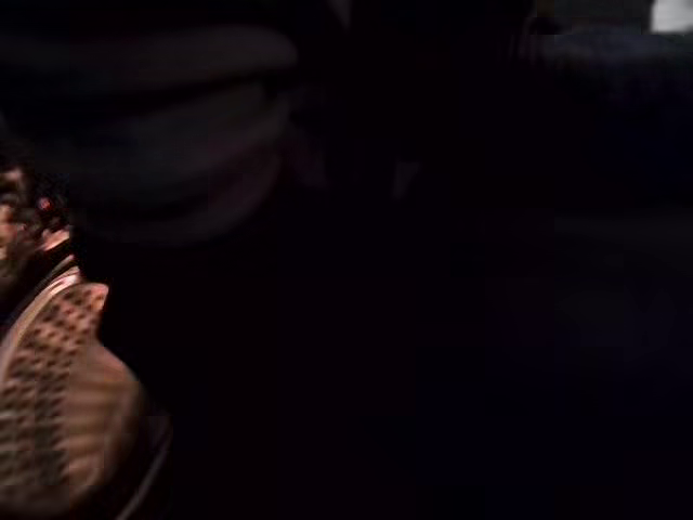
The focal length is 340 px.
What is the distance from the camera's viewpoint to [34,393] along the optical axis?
346mm

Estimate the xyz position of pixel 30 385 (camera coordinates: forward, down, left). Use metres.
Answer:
(0.345, 0.110, 0.303)

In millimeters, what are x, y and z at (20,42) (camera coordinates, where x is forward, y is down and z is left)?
(83, -58, 77)

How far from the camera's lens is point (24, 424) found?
33.5 cm

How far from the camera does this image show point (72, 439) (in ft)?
1.219

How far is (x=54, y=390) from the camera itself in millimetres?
366

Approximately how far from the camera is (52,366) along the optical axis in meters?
0.364

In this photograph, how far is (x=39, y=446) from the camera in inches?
13.61

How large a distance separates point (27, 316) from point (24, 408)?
0.091 m

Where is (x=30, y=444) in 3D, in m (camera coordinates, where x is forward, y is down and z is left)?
(0.339, 0.168, 0.300)

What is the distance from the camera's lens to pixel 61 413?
36.8 cm

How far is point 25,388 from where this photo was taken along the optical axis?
0.340 meters

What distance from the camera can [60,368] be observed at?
1.216ft
